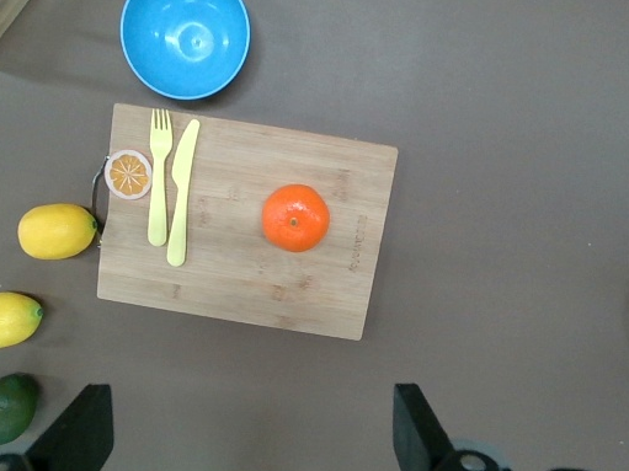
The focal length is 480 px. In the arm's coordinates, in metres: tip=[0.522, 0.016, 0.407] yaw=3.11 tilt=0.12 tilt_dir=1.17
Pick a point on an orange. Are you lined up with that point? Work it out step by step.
Orange: at (296, 215)
Spot straight below the gripper: (288, 208)
Error right in the image: about 0.007 m
Error up in the image: about -0.008 m
Image right, in the arm's axes = (cos(yaw), sin(yaw)) = (cos(3.11), sin(3.11)) = (-1.000, 0.032)
Image up, in the arm's axes = (-sin(yaw), cos(yaw)) = (-0.032, -1.000)
Move = error right * image right + error up * image up = 0.007 * (-1.000, 0.032) + (-0.008) * (-0.032, -1.000) = (-0.007, 0.008) m
New position = tip + move = (0.522, 0.016) + (-0.007, 0.008) = (0.515, 0.024) m
Length of the move = sqrt((-0.007)^2 + 0.008^2) = 0.011 m
Lined up (within 0.02 m)? 0.011 < 0.02, so yes
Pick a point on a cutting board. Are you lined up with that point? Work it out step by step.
Cutting board: at (235, 277)
Spot straight below the gripper: (288, 208)
Error right in the image: about -0.068 m
Error up in the image: about -0.094 m
Image right, in the arm's axes = (cos(yaw), sin(yaw)) = (cos(3.11), sin(3.11)) = (-1.000, 0.032)
Image up, in the arm's axes = (-sin(yaw), cos(yaw)) = (-0.032, -1.000)
Move = error right * image right + error up * image up = -0.068 * (-1.000, 0.032) + (-0.094) * (-0.032, -1.000) = (0.071, 0.092) m
New position = tip + move = (0.522, 0.016) + (0.071, 0.092) = (0.593, 0.108) m
Length of the move = sqrt(0.071^2 + 0.092^2) = 0.116 m
Lined up (within 0.02 m)? 0.116 >= 0.02, so no
